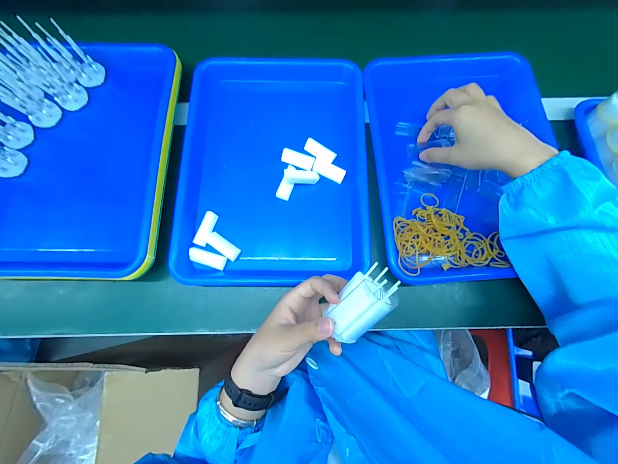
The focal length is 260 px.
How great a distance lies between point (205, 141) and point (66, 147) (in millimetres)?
221

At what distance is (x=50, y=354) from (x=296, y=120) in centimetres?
122.2

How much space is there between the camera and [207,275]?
33.7 centimetres

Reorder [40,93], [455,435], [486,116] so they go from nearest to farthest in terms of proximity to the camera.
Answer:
[455,435] < [486,116] < [40,93]

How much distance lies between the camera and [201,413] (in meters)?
0.304

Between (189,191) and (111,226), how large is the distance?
25.0 cm

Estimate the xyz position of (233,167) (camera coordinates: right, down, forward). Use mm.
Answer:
(-109, -94, 383)

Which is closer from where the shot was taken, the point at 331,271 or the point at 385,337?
the point at 331,271

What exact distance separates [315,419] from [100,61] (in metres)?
0.551

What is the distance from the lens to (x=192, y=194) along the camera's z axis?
0.354 meters

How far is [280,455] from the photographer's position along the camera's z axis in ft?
0.723

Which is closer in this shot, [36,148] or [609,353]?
[609,353]

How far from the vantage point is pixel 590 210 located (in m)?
0.229

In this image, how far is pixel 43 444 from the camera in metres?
0.487

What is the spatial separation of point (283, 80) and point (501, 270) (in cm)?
40.5

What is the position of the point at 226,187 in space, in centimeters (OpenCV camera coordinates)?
(-11.8, -6.4, 37.6)

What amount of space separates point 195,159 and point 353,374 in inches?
13.73

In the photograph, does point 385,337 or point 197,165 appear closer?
point 197,165

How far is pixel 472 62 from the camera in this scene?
15.73 inches

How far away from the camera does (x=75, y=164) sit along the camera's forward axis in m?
0.412

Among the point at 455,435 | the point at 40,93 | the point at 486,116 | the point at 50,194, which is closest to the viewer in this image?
the point at 455,435

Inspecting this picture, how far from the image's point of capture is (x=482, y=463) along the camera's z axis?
0.197 metres

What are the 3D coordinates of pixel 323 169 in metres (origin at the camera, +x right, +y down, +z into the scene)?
(0.020, -0.089, 0.371)
